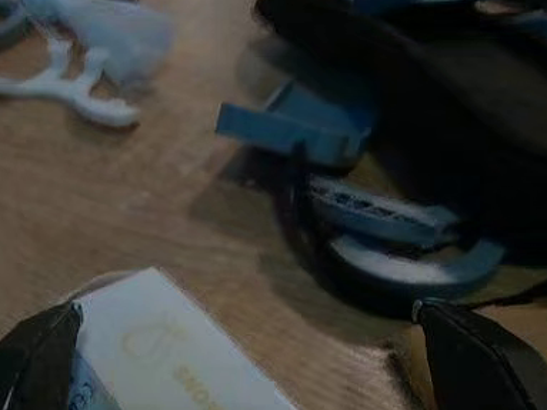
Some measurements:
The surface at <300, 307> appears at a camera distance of 6.8 inches.
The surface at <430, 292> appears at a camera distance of 6.5 inches.
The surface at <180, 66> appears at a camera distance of 11.6 inches.
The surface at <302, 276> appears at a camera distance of 7.2 inches.
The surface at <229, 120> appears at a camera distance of 7.9 inches.
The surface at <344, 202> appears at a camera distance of 7.1 inches.
